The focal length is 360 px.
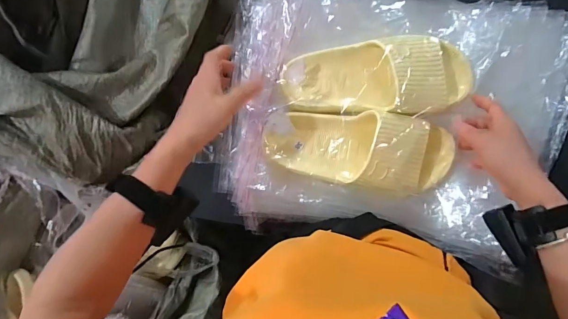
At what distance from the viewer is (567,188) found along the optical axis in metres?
0.54

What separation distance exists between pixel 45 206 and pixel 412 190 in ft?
2.04

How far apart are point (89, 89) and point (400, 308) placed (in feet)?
1.55

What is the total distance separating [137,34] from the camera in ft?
1.81

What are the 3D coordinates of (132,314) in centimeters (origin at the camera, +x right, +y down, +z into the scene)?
(-23.5, 24.1, 56.6)

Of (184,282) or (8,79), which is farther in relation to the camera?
(184,282)

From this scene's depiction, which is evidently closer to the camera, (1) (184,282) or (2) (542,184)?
(2) (542,184)

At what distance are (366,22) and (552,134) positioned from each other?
0.903ft

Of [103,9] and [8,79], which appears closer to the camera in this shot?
[8,79]

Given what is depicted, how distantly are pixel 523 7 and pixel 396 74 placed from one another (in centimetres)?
19.6

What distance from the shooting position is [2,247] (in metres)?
0.77

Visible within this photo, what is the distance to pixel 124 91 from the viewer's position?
20.28 inches

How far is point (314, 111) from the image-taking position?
1.605 feet

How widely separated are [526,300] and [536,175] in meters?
0.15

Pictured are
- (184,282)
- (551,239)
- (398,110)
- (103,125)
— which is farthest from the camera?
(184,282)

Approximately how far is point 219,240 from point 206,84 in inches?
13.57

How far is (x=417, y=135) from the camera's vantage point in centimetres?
45.2

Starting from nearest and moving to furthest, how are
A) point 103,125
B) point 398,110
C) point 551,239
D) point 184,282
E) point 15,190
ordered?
point 551,239 → point 398,110 → point 103,125 → point 184,282 → point 15,190

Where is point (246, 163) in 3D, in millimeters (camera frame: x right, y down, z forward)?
(-53, 6, 514)

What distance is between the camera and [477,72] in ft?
1.57

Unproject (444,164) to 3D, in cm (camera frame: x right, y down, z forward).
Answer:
(21.3, 0.6, 47.7)

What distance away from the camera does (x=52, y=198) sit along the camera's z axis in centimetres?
65.4

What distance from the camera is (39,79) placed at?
46.7 cm
